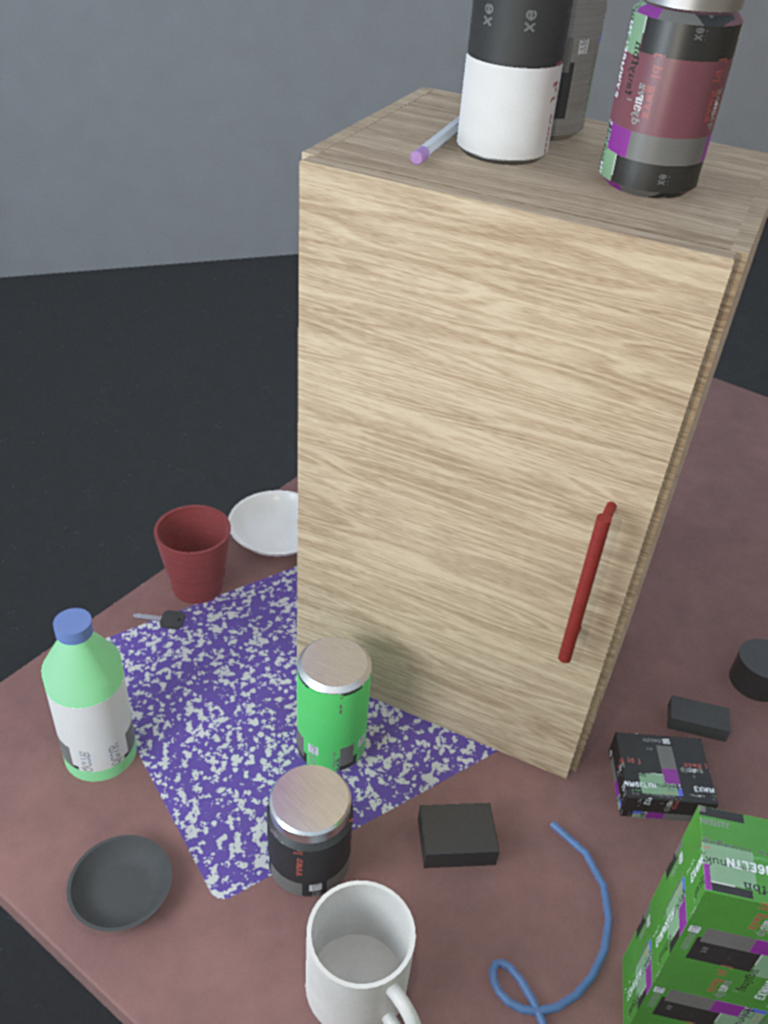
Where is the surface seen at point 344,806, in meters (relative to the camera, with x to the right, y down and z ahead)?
(-0.031, 0.234, 0.719)

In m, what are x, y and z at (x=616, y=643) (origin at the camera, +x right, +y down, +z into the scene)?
(0.195, 0.110, 0.759)

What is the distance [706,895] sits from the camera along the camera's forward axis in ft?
1.818

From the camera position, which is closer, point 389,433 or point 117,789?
point 389,433

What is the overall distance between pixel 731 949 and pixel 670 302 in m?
0.417

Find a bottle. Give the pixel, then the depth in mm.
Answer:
[88, 699], 760 mm

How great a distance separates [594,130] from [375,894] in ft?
2.034

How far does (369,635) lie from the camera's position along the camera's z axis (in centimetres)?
86.9

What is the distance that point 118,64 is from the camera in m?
2.828

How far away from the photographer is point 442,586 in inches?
31.08

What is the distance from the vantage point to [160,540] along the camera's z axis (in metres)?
0.986

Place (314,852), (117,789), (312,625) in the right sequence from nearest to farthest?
(314,852), (117,789), (312,625)

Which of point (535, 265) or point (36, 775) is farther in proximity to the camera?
point (36, 775)

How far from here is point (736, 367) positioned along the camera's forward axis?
116.17 inches

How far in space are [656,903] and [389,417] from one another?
0.412 metres

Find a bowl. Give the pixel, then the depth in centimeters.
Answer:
(119, 883), 75.3 centimeters

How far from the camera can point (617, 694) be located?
0.951 metres

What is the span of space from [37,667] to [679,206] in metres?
0.738

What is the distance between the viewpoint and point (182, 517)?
1.011 meters
